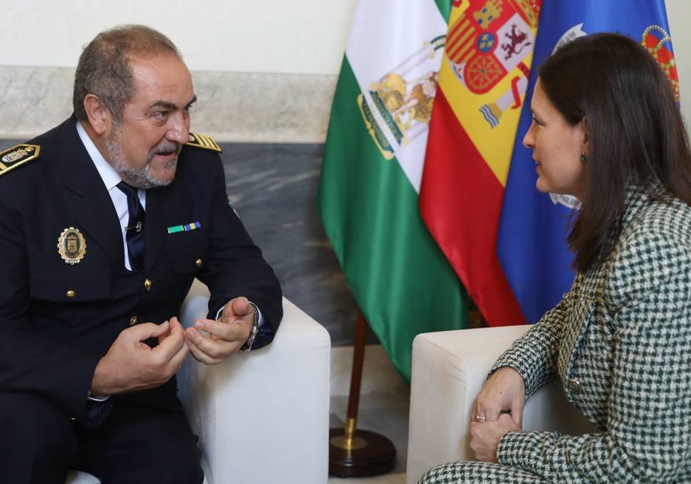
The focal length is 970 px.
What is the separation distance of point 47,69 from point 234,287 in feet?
3.89

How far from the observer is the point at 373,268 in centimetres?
293

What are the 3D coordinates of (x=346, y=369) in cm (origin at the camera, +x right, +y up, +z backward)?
(0, -45, -346)

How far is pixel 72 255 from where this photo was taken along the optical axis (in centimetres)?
200

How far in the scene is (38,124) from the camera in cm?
292

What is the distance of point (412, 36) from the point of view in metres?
2.87

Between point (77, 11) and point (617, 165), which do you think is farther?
point (77, 11)

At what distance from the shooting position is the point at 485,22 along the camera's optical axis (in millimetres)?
2806

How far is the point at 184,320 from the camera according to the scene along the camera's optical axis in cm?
230

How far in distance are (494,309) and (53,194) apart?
143cm

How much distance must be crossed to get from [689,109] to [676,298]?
228 centimetres

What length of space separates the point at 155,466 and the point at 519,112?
4.98 feet

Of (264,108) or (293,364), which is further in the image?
(264,108)

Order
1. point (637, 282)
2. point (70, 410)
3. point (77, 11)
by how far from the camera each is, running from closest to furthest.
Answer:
point (637, 282), point (70, 410), point (77, 11)

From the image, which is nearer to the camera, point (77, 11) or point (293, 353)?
point (293, 353)

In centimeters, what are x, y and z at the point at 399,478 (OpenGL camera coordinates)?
(16, -70, -290)

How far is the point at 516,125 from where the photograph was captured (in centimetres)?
284

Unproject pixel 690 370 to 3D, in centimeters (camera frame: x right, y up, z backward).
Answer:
(51, -19, -145)

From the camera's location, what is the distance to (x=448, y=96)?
9.31 feet

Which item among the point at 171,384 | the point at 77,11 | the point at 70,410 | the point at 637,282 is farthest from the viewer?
the point at 77,11

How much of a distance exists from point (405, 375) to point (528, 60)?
1012mm

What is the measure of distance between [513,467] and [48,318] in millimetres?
1010

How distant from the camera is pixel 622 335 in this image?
1.52 metres
